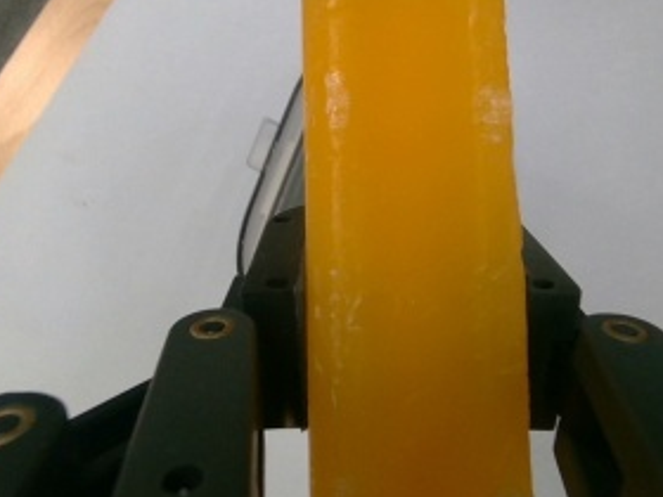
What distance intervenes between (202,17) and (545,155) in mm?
204

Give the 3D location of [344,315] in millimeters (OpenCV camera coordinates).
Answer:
(2, 10, 75)

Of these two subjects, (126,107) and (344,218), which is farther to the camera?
(126,107)

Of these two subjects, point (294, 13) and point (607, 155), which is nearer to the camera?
point (607, 155)

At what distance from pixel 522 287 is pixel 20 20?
139.0 centimetres

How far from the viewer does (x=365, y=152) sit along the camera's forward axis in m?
0.078

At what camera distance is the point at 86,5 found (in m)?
0.334

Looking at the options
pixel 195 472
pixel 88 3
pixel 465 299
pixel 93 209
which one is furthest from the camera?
pixel 88 3

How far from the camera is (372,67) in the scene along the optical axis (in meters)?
0.080

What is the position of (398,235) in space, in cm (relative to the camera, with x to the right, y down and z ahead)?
(1.0, -0.2, 7.6)

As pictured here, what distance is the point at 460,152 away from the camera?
0.077 metres

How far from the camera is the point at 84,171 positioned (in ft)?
0.929

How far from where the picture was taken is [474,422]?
0.072 metres

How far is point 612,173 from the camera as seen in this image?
234mm

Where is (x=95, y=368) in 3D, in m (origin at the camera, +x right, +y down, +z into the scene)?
(-0.113, 0.058, 0.250)

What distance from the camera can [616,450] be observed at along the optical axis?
0.060m

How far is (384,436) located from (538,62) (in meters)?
0.238

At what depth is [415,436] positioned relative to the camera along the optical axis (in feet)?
0.237

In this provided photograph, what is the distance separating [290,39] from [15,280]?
0.632ft

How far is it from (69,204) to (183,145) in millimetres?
68

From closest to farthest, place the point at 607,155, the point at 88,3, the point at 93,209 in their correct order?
the point at 607,155 → the point at 93,209 → the point at 88,3

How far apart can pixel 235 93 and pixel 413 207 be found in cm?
22.8
